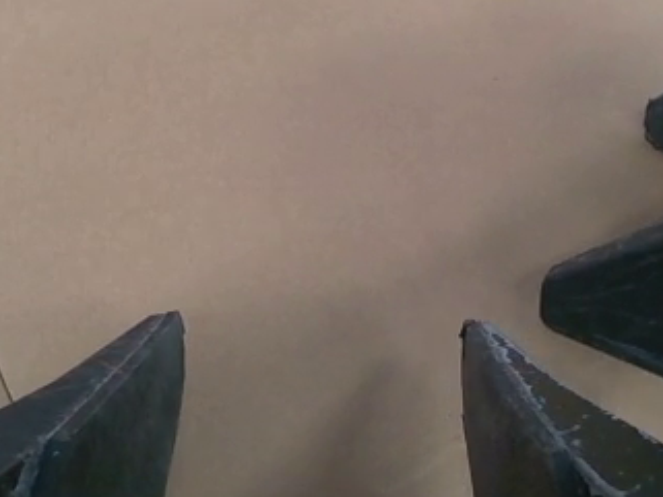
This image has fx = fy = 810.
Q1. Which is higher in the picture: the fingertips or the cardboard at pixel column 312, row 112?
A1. the cardboard at pixel column 312, row 112

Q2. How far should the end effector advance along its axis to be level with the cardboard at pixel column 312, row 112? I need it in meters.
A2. 0.069 m

